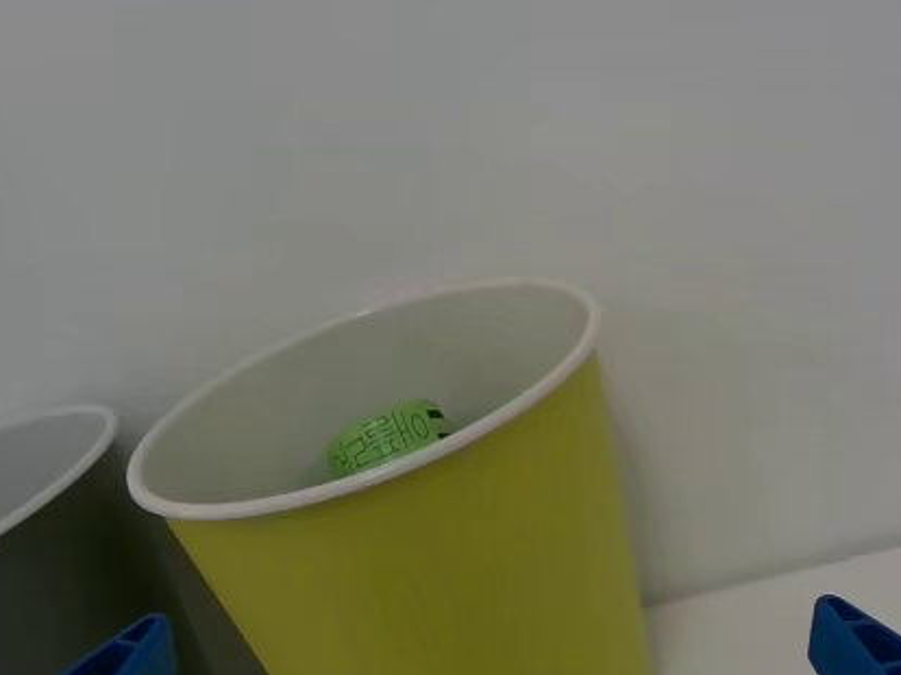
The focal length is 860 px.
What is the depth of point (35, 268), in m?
0.45
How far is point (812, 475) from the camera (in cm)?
49.5
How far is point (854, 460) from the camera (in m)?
0.49
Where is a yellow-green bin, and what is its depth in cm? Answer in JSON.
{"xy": [479, 654], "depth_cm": 32.2}
